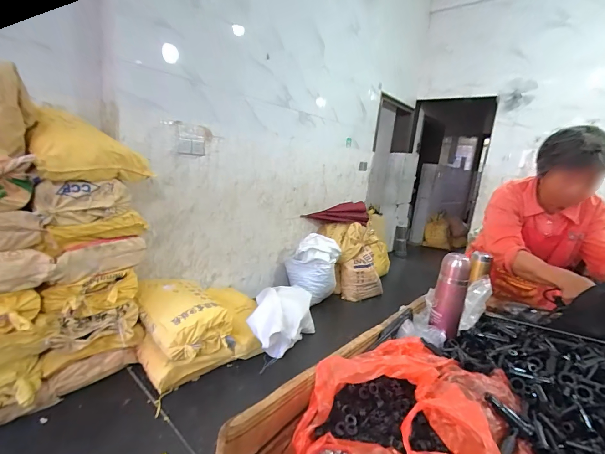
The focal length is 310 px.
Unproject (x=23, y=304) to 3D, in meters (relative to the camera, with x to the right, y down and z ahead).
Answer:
(-1.093, 0.303, 1.226)

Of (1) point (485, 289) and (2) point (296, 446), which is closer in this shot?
(2) point (296, 446)

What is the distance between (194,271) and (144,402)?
0.882 metres

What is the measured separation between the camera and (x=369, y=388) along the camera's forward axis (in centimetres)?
53.6

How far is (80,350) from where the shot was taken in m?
1.469

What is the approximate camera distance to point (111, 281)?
151.8cm

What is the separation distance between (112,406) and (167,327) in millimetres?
398

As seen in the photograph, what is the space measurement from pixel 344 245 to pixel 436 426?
8.205 feet

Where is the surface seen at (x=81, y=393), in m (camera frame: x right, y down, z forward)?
(-1.055, 0.796, 1.494)

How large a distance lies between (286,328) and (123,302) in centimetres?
87.4

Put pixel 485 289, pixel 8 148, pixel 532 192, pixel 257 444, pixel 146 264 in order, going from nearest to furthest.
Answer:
pixel 257 444, pixel 485 289, pixel 532 192, pixel 8 148, pixel 146 264

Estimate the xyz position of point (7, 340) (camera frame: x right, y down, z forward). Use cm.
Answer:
(-112.9, 43.5, 119.5)

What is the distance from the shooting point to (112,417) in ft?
4.580

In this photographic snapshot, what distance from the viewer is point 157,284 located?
6.149 ft

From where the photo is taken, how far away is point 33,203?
1.271m

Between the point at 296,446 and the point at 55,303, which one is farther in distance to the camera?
the point at 55,303

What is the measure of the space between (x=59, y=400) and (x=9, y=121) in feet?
3.927

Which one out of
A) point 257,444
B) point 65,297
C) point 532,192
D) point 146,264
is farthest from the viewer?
point 146,264

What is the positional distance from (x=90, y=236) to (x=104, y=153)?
385 millimetres

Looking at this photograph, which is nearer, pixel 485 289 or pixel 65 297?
pixel 485 289

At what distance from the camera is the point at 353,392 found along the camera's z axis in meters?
0.536

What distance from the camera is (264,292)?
7.196 ft

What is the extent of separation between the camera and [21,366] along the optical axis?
4.141 feet
